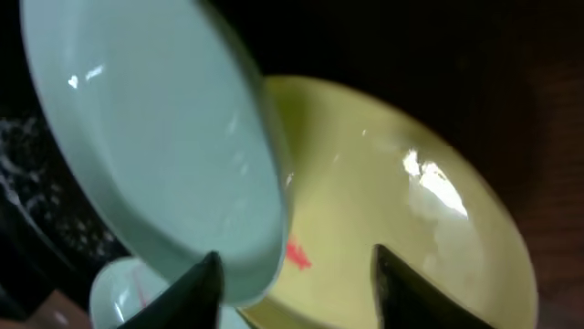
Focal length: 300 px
Can you tell how far the point at (537,281) is from the camera?
Answer: The distance between the lens and the point at (537,281) is 0.158m.
What's the z-distance of the point at (172,304) from the camera?
Answer: Relative to the camera, the point at (172,304) sits at a depth of 0.062m.
Determine whether the point at (552,257) is positioned farther from the camera than the point at (36,165).
Answer: no
What distance separates the point at (583,154) from the camera?
Answer: The point at (583,154) sits 0.125m from the camera.
How much further from the lens than the point at (559,186) is the point at (311,295)?
Answer: The depth of the point at (311,295) exceeds that of the point at (559,186) by 0.063m.
Give the 3D distance separating the point at (552,257) and the point at (559,186).
Answer: The 3D distance between the point at (552,257) and the point at (559,186) comes to 0.042m.
